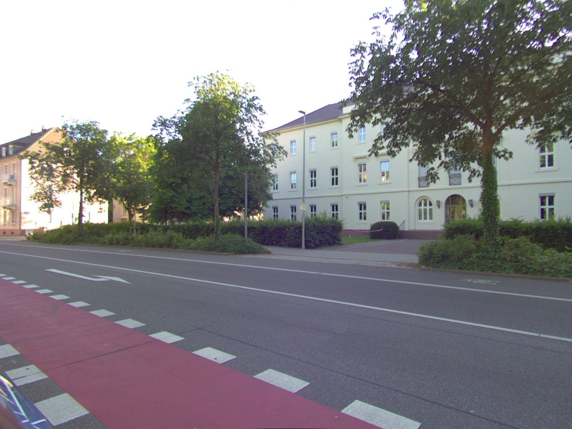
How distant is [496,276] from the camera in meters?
10.5

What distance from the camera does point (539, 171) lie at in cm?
2702

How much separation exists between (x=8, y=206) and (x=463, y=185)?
6107 centimetres

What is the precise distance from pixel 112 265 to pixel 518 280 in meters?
13.2

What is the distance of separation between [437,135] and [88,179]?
92.7 ft

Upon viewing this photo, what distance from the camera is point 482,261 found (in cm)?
1126

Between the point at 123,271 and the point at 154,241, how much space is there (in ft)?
39.0

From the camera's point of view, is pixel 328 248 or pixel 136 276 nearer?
pixel 136 276

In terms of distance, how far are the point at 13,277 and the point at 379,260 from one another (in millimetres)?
13437

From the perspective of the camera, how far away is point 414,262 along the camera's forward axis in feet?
49.3

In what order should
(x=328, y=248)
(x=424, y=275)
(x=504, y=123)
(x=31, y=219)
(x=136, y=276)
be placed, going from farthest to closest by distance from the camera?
(x=31, y=219) → (x=328, y=248) → (x=504, y=123) → (x=424, y=275) → (x=136, y=276)

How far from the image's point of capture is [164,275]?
10.4m

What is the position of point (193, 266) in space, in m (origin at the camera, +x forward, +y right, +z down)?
(12.80, -3.28, 1.81)

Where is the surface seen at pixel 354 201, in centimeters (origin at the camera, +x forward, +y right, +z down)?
(3795, 738, -139)

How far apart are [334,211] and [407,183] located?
52.1ft

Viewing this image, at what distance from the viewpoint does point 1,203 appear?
55521mm

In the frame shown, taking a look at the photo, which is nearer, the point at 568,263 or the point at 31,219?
the point at 568,263

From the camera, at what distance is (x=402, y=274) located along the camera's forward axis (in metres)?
11.0

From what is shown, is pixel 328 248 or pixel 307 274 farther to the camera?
pixel 328 248

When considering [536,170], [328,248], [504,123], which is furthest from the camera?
[536,170]

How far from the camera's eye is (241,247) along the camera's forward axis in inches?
740

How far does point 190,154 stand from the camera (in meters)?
19.6

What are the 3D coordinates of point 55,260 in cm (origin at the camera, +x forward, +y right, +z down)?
(1513, -962, 188)
